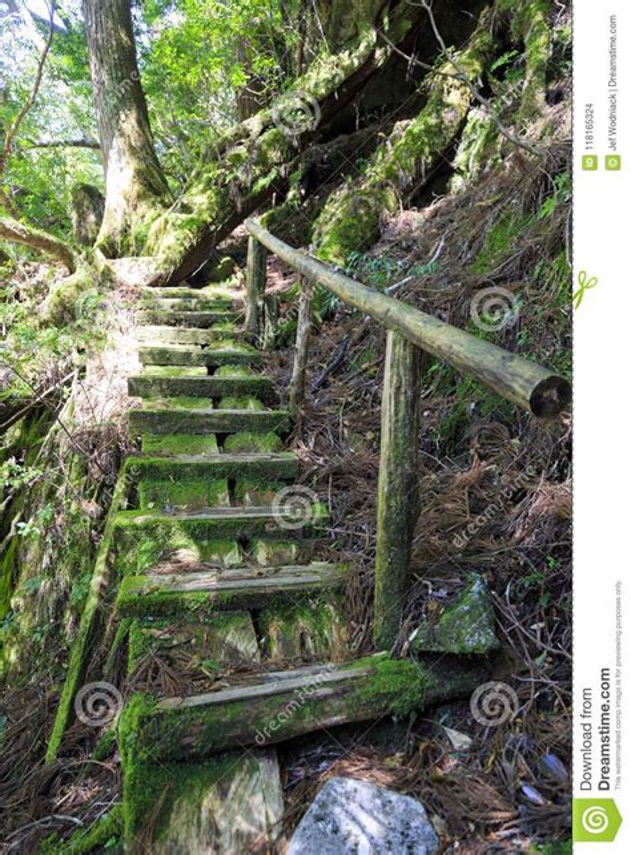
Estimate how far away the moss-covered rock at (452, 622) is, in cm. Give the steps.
Opposite edges: (409, 639), (497, 639)
True size ≈ 27.9 cm
Apparent size = 497 - 409 = 88 px
Focal length ≈ 530 px
Depth = focal length · true size / apparent size = 530 · 27.9 / 88 = 168.0 cm
